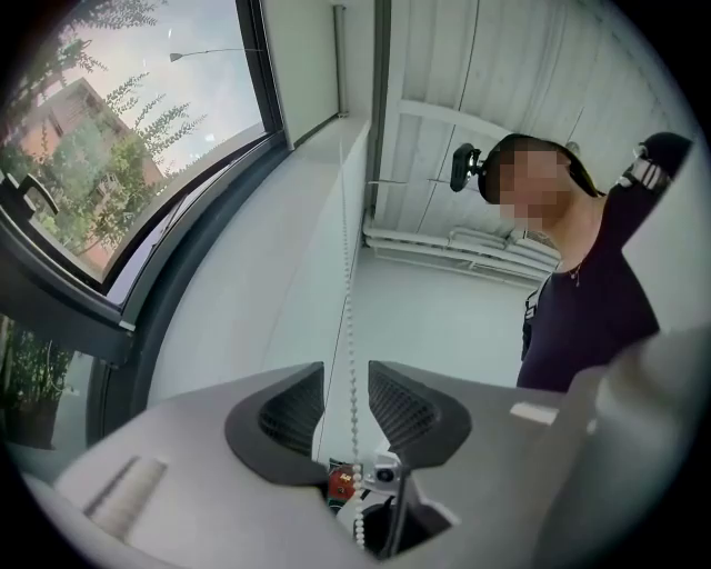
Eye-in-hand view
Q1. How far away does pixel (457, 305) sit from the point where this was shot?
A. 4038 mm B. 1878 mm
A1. B. 1878 mm

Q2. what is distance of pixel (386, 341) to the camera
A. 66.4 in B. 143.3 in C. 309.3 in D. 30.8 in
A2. A. 66.4 in

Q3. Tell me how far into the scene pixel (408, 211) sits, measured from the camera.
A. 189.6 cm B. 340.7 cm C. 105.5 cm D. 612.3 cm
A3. A. 189.6 cm

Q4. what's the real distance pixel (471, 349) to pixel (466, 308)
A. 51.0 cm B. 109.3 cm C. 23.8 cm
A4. A. 51.0 cm

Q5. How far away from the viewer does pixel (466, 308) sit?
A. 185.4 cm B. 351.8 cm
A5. A. 185.4 cm

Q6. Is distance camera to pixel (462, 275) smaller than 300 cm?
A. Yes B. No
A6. A. Yes

